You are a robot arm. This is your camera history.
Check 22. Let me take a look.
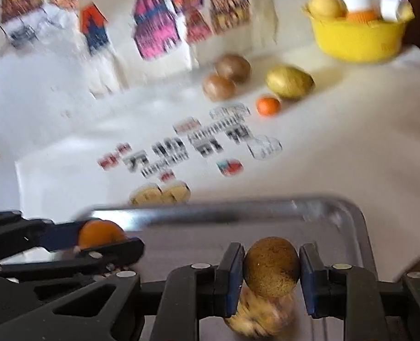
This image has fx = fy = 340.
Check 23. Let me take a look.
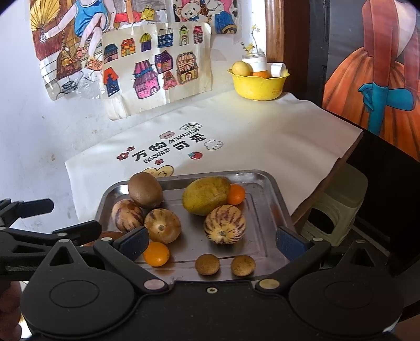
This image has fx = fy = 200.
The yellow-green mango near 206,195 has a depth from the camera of 265 mm.
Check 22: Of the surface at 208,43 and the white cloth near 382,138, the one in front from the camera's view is the white cloth near 382,138.
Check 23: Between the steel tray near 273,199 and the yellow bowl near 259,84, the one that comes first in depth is the steel tray.
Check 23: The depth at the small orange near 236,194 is 293 mm.
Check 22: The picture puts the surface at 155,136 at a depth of 510 mm.
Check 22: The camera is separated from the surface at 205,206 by 340 mm.
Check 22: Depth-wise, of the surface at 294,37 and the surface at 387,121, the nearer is the surface at 387,121.
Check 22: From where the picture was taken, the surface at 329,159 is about 392 mm away.
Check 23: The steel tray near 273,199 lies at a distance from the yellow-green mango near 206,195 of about 108 mm.
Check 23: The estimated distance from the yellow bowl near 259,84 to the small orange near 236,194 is 421 mm.
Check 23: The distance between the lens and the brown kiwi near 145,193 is 284 mm.
